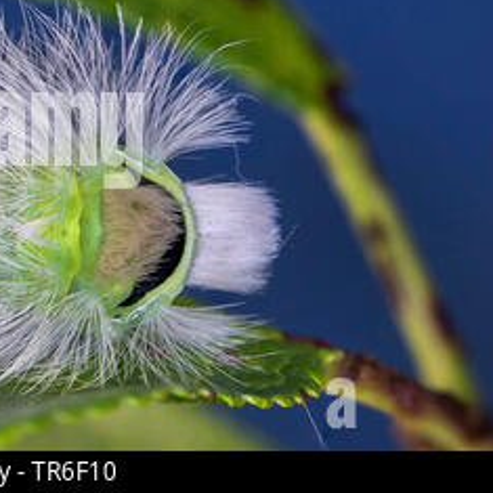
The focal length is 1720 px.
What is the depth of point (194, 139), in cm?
9.2
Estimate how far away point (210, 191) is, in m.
0.088
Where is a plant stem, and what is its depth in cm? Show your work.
Location: (391, 250)
Edge pixels: (322, 108), (464, 399)
Span in pixels = √((464 - 322)² + (399 - 108)²) = 324 px
Real span ≈ 1.9 cm
Depth = focal length × real span / span in pixels = 1720 × 1.9 / 324 = 10.1 cm
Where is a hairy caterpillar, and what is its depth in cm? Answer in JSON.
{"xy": [3, 198], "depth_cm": 8.4}
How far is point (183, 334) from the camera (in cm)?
8.8
